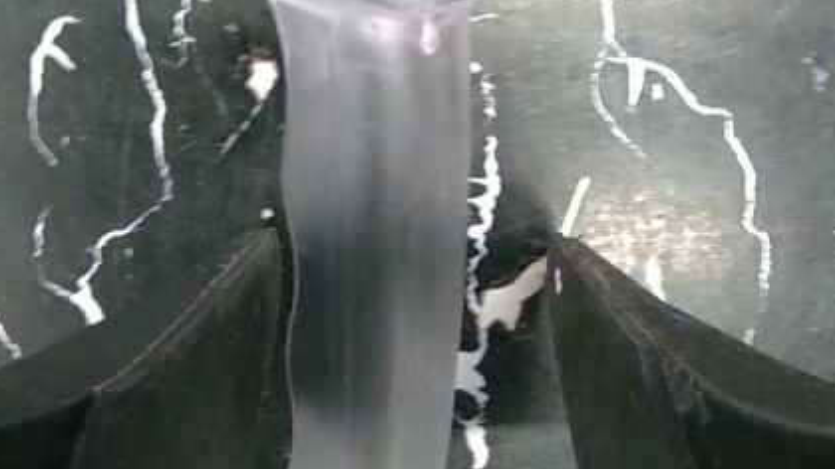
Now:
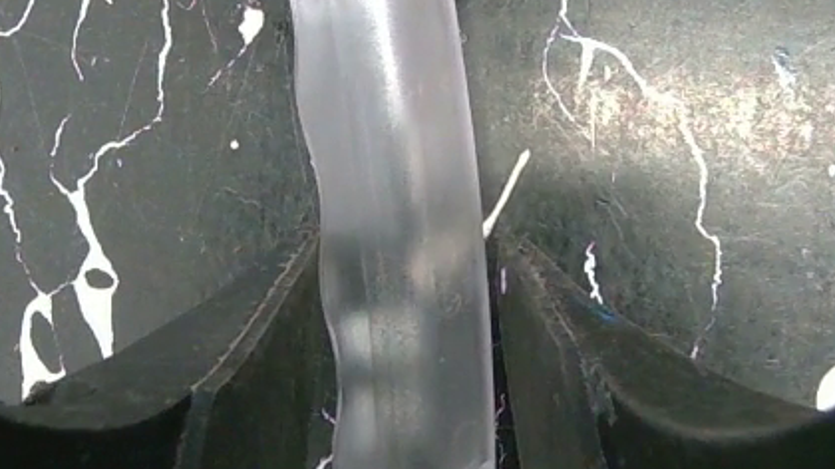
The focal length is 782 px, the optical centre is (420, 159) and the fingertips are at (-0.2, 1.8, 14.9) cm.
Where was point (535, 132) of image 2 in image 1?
[592, 158]
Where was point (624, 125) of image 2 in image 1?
[676, 141]
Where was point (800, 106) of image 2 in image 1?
[830, 103]
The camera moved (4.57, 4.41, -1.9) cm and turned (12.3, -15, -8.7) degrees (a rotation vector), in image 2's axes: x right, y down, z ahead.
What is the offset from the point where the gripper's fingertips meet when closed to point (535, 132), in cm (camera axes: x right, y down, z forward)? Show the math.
Match in image 1: (592, 158)
Lens distortion: small
Corrected for the turn = (592, 158) rotated by (-12.3, 15, 8.7) degrees = (818, 384)
Shift in x = 818 - 535 = 283 px
Pixels from centre = 818 - 420 = 398 px
Depth = (focal length * move right - pixels from centre * move ahead) / shift = (782 * 4.57 - 398 * (-1.9)) / 283 = (3573.74 - (-756.2)) / 283 = 4329.94 / 283 = 15.3 cm
Right of the camera = (x - centre x) * depth / focal length = (535 - 420) * 15.3 / 782 = 2.2 cm
Down from the camera = (y - centre y) * depth / focal length = (132 - 159) * 15.3 / 782 = -0.5 cm
From the fingertips = (right, down, depth) - fingertips = (2.2, -0.5, 15.3) - (-0.2, 1.8, 14.9) = (2.4, -2.3, 0.4) cm
Between the fingers? no
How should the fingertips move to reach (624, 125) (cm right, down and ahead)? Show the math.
Match in image 1: (676, 141)
Lens distortion: small
Corrected for the turn = (676, 141) rotated by (-12.3, 15, 8.7) degrees = (927, 384)
Shift in x = 927 - 624 = 303 px
Pixels from centre = 927 - 420 = 507 px
Depth = (focal length * move right - pixels from centre * move ahead) / shift = (782 * 4.57 - 507 * (-1.9)) / 303 = (3573.74 - (-963.3)) / 303 = 4537.04 / 303 = 15.0 cm
Right of the camera = (x - centre x) * depth / focal length = (624 - 420) * 15.0 / 782 = 3.9 cm
Down from the camera = (y - centre y) * depth / focal length = (125 - 159) * 15.0 / 782 = -0.7 cm
From the fingertips = (right, down, depth) - fingertips = (3.9, -0.7, 15.0) - (-0.2, 1.8, 14.9) = (4.1, -2.5, 0.1) cm
Between the fingers? no
